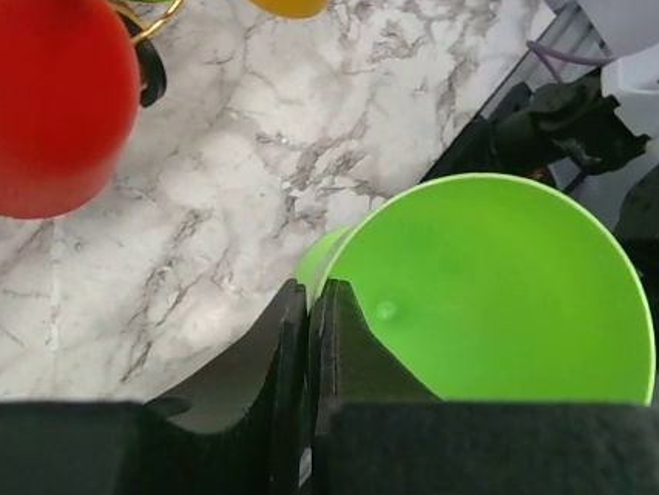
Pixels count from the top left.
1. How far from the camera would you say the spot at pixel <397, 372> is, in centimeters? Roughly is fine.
Around 9 centimeters.
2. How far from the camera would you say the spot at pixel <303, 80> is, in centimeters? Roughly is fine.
Around 51 centimeters.
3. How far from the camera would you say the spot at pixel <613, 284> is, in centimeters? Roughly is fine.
Around 15 centimeters.
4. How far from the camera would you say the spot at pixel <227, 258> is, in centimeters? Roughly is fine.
Around 44 centimeters.
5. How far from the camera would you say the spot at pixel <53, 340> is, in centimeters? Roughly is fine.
Around 37 centimeters.
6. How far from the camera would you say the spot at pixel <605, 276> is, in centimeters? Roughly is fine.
Around 15 centimeters.
